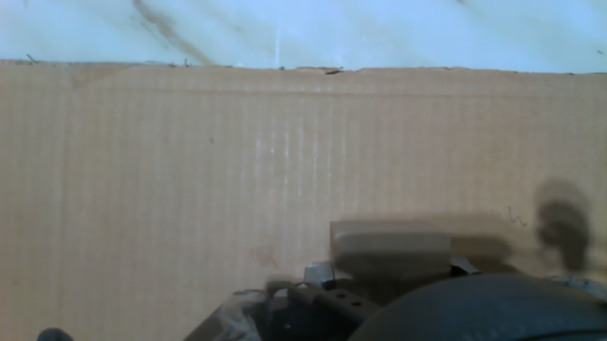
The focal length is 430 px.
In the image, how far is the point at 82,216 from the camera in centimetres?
23.8

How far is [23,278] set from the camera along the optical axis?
237 mm

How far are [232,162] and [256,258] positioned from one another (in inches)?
2.16

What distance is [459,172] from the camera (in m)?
0.24

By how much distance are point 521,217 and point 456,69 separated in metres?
0.09

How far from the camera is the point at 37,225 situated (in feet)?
0.78

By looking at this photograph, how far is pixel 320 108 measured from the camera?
0.792ft

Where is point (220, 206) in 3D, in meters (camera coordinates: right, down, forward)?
(-0.050, 0.019, 0.238)

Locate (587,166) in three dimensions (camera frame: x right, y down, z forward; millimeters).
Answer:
(153, -4, 237)

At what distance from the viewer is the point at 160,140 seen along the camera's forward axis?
24.0 cm

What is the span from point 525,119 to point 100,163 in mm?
238

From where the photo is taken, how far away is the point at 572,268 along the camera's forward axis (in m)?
0.23

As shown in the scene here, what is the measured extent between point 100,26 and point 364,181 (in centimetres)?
17.5

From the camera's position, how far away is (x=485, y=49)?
9.61 inches

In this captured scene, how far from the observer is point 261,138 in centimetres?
24.0

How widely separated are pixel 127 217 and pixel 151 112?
0.06 metres

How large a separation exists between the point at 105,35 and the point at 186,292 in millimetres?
153

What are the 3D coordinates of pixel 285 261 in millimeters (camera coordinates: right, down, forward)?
(-13, 49, 237)
